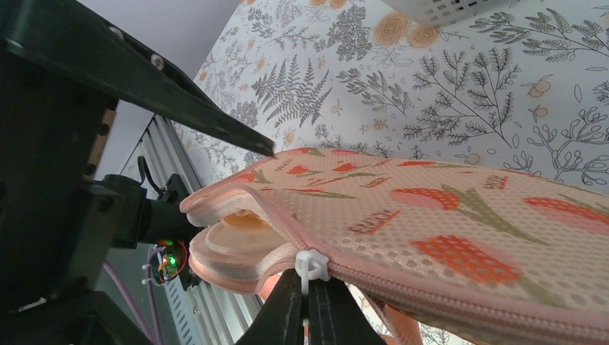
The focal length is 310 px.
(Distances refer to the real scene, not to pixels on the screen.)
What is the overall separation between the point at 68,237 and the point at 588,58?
1.080 feet

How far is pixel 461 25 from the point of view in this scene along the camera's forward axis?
279 millimetres

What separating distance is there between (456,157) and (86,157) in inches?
9.81

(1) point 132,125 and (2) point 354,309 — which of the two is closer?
(2) point 354,309

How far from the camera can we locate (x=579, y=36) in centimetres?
22.1

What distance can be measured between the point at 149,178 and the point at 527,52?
1.927 ft

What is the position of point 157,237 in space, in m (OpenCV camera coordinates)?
(-0.205, 0.086, 0.424)

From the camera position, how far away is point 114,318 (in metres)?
0.134

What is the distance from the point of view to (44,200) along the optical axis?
0.119 meters

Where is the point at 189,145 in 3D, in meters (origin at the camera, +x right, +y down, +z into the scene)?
(-0.206, -0.053, 0.545)

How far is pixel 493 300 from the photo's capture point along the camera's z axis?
69mm

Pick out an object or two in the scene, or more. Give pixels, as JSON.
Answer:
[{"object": "laundry bag", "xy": [445, 215]}, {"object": "bra", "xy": [240, 221]}]

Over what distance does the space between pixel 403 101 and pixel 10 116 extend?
28.0 centimetres

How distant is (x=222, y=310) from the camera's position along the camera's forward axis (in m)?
0.379

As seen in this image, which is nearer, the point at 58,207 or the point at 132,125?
the point at 58,207

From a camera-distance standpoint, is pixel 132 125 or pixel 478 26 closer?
pixel 478 26

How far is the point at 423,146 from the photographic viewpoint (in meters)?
0.273

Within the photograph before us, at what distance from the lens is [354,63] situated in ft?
1.144
